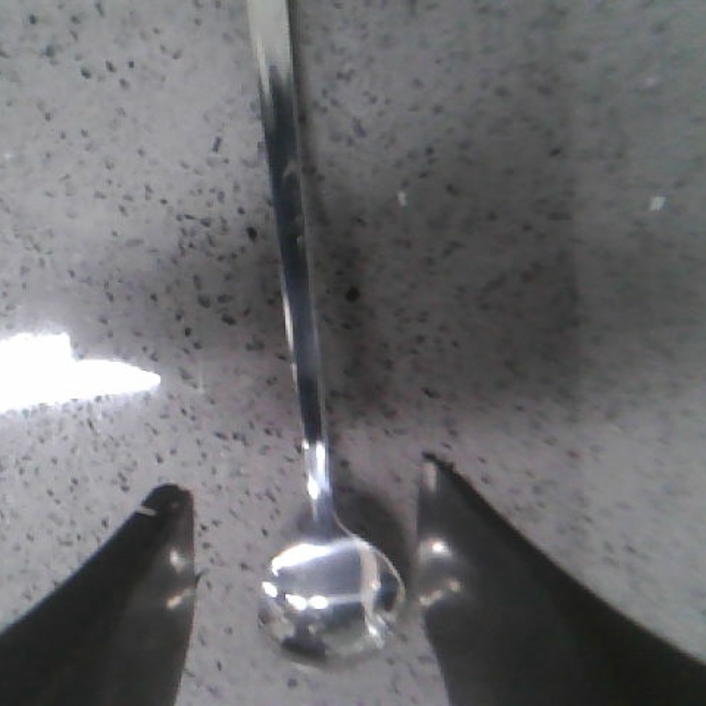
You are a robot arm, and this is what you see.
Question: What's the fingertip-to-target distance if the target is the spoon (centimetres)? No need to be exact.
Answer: 8 cm

